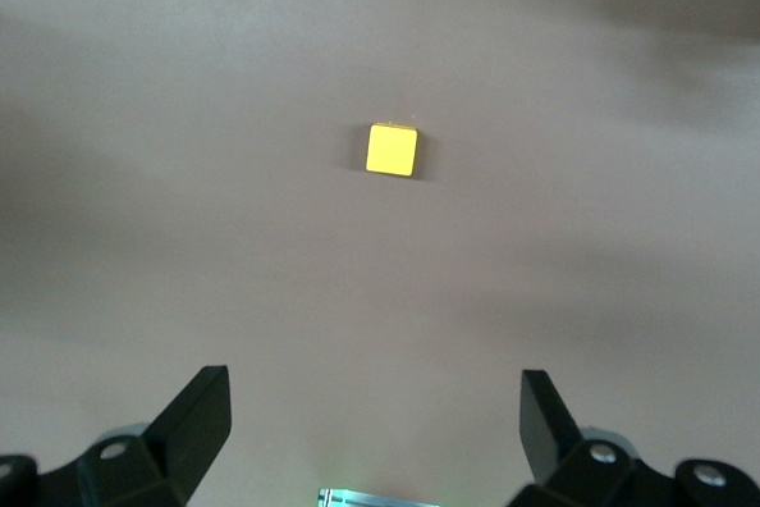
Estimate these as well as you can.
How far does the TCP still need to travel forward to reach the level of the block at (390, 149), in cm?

Approximately 38.0 cm

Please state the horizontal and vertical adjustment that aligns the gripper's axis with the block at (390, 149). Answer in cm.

Left 0.9 cm, then up 7.3 cm

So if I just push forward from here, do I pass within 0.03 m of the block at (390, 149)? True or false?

False

